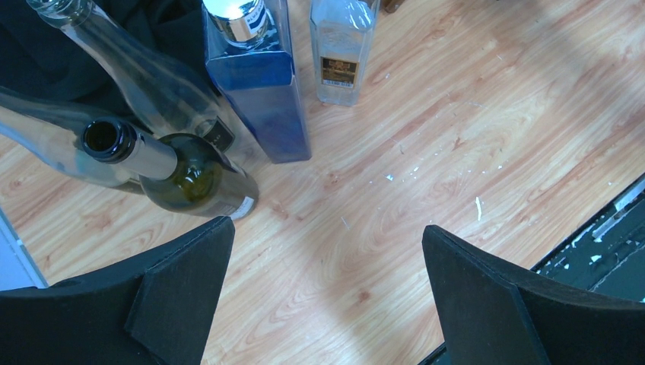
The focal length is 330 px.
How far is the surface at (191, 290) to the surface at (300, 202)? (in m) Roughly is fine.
They're about 0.37 m apart.
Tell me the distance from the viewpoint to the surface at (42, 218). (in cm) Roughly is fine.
Approximately 47 cm.
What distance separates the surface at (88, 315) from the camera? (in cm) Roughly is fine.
About 6 cm from the camera.
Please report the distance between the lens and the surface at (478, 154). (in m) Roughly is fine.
Its depth is about 0.49 m.
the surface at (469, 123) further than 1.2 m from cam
No
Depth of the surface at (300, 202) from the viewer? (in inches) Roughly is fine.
It's roughly 19 in from the lens.
